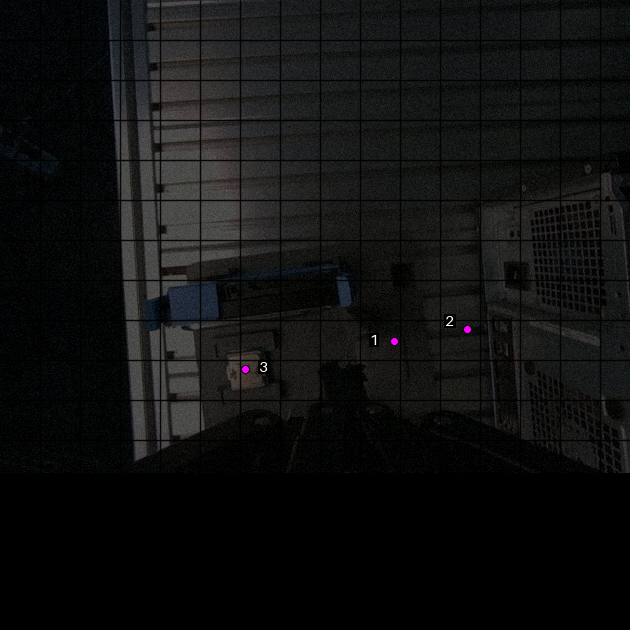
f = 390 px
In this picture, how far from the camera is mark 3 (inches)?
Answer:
13.7
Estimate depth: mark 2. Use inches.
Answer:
14.7
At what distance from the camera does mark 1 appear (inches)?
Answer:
9.0
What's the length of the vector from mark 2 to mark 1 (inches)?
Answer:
7.0
